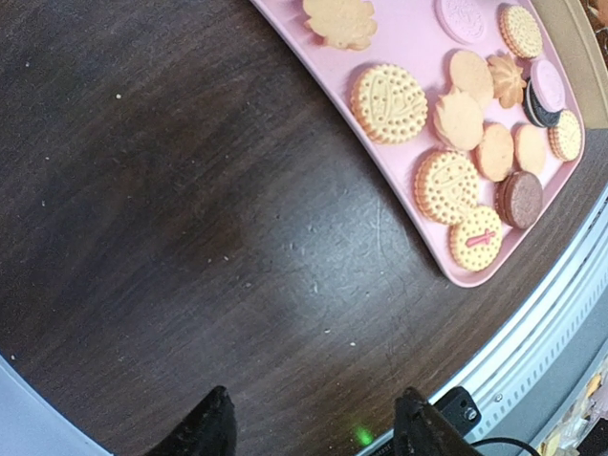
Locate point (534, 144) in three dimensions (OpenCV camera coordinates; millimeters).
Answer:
(185, -69, 208)

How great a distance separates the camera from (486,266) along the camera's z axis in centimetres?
20.9

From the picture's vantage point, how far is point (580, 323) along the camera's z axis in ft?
0.931

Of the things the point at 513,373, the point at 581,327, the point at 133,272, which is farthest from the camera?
the point at 581,327

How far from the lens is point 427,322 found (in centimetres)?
21.8

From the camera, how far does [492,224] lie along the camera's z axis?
0.206 m

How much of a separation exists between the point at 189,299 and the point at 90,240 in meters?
0.068

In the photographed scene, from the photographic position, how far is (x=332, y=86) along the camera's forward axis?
0.556 ft

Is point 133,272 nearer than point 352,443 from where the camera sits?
Yes

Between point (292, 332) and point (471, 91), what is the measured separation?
0.202 meters

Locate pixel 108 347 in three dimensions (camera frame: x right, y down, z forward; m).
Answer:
(-0.122, 0.073, 0.165)

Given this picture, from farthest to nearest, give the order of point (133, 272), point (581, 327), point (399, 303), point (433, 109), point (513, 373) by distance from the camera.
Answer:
point (581, 327)
point (513, 373)
point (399, 303)
point (433, 109)
point (133, 272)

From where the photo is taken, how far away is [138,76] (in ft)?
0.483

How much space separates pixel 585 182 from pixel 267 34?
33.7 centimetres

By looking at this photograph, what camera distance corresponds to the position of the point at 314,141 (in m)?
0.177

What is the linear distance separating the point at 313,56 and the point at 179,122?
0.082 m

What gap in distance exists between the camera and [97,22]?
134 mm

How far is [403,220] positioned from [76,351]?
0.747ft

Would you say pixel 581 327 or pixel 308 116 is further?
pixel 581 327

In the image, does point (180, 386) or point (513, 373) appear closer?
point (180, 386)

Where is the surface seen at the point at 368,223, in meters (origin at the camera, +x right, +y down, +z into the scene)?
(0.039, -0.003, 0.193)

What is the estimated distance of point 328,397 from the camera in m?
0.208
